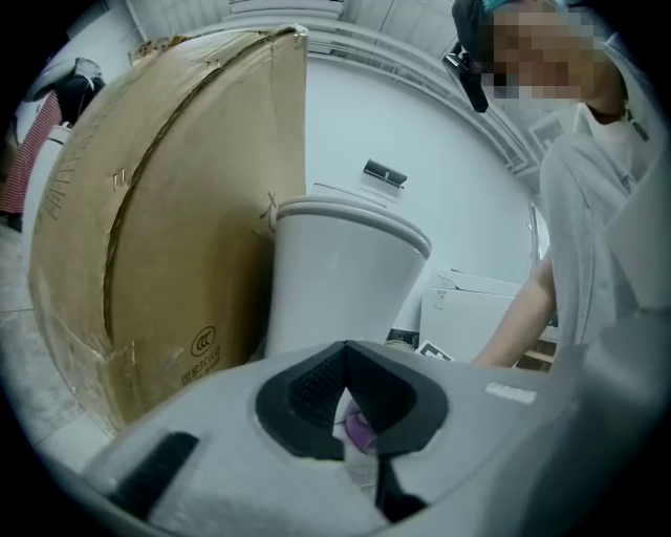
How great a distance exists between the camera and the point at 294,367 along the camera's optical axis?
7.3 centimetres

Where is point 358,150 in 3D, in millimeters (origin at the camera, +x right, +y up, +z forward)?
(122, 833, 999)

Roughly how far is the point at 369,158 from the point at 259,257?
0.981 meters

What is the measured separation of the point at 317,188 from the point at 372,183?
1.688ft

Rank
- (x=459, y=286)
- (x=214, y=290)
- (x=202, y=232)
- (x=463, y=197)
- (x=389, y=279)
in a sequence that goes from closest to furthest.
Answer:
(x=202, y=232) → (x=214, y=290) → (x=389, y=279) → (x=459, y=286) → (x=463, y=197)

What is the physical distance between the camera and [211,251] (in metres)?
0.165

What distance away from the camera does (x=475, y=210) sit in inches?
47.79

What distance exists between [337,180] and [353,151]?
0.961 ft

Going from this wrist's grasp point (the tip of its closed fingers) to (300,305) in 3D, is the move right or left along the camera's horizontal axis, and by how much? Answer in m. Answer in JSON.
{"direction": "left", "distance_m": 0.077}

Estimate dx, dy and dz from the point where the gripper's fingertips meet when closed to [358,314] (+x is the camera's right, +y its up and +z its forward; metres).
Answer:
(0.021, -0.029, 0.150)

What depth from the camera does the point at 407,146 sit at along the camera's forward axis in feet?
3.576

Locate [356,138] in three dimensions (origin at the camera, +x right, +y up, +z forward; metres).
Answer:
(0.119, 0.950, 1.002)

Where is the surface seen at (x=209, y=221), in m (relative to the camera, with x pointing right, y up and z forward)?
(-0.150, 0.050, 0.147)

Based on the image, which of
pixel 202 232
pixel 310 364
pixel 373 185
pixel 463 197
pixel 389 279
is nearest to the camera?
pixel 310 364

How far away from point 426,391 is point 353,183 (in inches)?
43.71

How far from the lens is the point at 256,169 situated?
0.696 ft

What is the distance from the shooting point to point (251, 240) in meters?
0.274

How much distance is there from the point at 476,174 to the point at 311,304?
2113mm

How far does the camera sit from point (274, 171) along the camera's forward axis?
28.2cm

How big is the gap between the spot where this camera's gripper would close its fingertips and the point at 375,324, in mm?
186

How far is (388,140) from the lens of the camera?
1.056m

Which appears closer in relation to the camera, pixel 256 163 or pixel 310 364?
pixel 310 364

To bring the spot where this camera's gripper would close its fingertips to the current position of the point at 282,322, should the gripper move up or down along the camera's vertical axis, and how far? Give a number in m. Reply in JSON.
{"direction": "down", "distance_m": 0.054}

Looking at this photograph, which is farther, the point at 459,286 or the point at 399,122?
the point at 399,122

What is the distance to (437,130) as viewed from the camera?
1.202m

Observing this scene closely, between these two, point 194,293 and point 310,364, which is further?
point 194,293

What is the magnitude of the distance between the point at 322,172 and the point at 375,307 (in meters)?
0.976
